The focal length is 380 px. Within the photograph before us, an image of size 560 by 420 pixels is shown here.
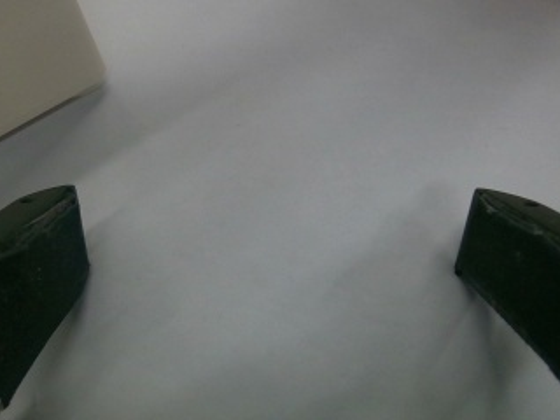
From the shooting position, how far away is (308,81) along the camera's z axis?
122 millimetres

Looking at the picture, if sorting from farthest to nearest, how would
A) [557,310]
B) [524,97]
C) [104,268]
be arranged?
[524,97]
[104,268]
[557,310]

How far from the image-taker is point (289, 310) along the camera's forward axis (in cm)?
9.3

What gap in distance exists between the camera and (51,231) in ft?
0.221

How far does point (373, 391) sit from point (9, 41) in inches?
4.57

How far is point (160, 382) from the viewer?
8.3cm

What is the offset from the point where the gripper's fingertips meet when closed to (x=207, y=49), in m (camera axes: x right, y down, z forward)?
(-0.024, -0.055, 0.011)

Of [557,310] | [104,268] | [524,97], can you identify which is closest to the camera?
[557,310]

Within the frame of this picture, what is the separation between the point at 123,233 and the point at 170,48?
0.213 ft

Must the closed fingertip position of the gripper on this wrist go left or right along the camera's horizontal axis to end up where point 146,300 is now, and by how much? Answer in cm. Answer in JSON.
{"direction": "left", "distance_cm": 3.3}

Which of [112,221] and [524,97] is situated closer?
[112,221]

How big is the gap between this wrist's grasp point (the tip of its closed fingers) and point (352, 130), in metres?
0.034

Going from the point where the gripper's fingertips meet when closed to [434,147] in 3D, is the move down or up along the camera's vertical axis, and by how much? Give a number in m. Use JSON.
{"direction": "up", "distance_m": 0.020}

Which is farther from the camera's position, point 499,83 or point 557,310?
point 499,83

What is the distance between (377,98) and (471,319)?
0.069m

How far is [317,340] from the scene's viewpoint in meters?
0.091

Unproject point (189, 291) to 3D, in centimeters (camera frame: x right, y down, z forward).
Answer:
(-2.2, 2.0, 9.2)

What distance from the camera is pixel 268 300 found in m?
0.093

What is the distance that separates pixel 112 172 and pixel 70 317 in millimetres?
40

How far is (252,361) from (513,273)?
5.6cm

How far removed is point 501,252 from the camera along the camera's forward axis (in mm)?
76

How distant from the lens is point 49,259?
6.7 centimetres

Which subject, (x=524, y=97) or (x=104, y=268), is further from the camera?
(x=524, y=97)

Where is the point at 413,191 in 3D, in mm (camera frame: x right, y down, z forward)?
(37, -5, 110)

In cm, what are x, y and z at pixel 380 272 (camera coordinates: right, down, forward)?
(2.5, 1.6, 10.0)

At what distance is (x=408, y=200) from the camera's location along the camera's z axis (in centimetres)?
10.9

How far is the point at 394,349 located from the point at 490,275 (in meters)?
0.028
